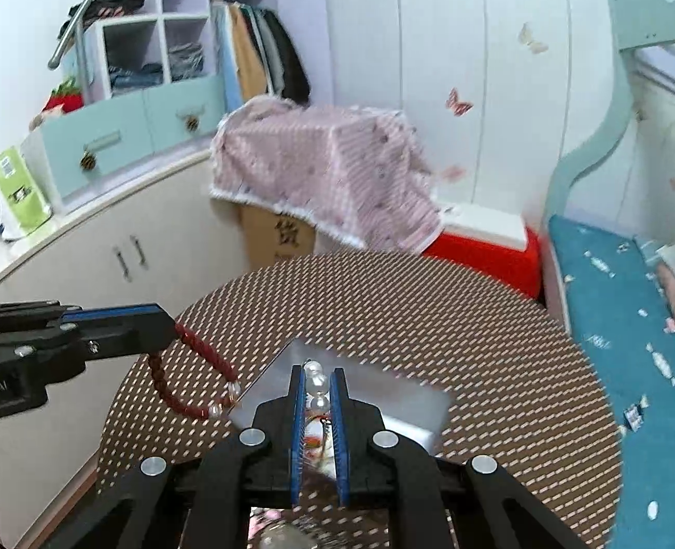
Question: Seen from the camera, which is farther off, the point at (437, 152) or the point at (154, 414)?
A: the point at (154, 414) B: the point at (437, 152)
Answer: B

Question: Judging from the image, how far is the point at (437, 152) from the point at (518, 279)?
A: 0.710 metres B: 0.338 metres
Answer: A

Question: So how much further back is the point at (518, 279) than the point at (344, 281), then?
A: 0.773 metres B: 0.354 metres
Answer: A

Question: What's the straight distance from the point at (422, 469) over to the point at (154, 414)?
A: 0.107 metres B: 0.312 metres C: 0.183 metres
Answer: B

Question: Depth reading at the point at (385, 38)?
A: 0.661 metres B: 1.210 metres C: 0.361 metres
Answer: B

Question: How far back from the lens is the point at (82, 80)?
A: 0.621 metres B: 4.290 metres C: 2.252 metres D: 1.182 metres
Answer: A

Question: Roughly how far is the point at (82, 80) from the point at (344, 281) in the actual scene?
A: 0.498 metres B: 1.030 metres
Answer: B

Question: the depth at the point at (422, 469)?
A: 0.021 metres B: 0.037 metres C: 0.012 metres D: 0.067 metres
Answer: D

